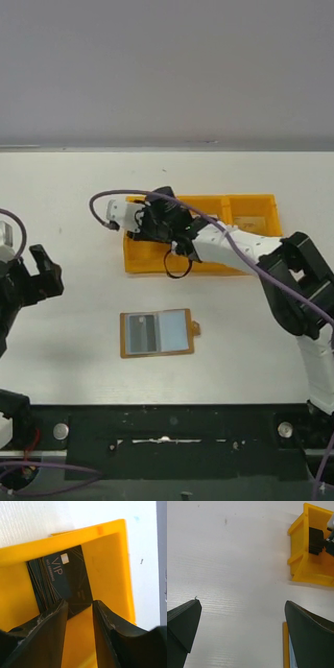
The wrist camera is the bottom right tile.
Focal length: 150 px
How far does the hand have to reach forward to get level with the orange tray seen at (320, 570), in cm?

The axial distance from the jaws to the orange tray seen at (320, 570) is 21.2 cm.

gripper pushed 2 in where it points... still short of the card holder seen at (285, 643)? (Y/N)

N

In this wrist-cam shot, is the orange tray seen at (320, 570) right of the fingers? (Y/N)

Y

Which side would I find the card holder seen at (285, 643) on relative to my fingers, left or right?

In the photo, the card holder seen at (285, 643) is found to the right of the gripper.

